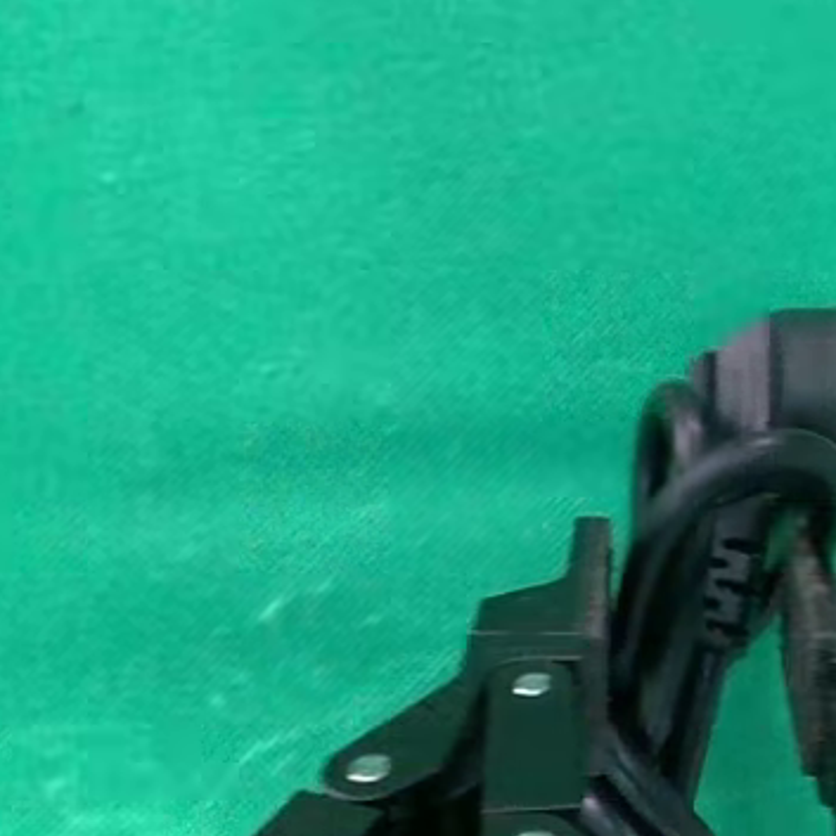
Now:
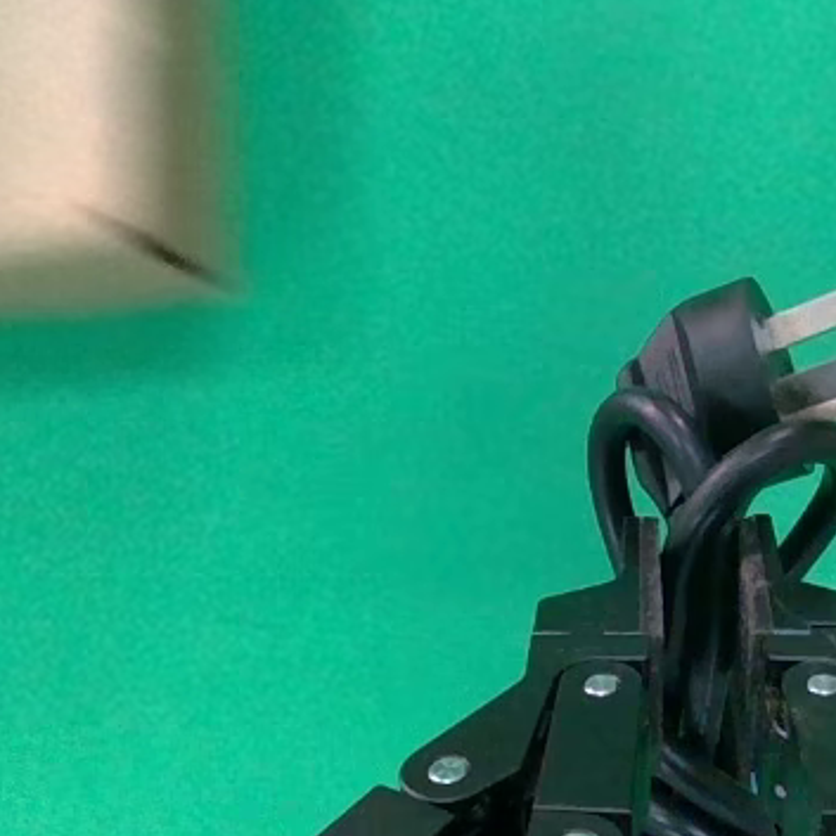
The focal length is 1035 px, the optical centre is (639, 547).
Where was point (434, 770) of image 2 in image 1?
on the gripper
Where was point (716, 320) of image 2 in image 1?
moved
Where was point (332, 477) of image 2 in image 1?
out of view
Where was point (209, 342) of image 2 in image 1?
out of view
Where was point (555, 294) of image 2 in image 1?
out of view
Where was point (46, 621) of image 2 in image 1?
out of view
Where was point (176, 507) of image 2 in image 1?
out of view
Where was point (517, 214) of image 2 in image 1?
out of view
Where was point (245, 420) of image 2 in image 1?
out of view
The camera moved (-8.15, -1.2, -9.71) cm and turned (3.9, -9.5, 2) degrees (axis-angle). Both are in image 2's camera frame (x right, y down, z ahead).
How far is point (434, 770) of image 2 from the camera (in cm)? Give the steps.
Same point in image 1: it moves with the camera, so can't triangulate
Depth by eye ~ 10.9 cm
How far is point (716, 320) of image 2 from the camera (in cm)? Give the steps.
Same point in image 1: it moved, so can't triangulate
Depth by eye ~ 16.2 cm
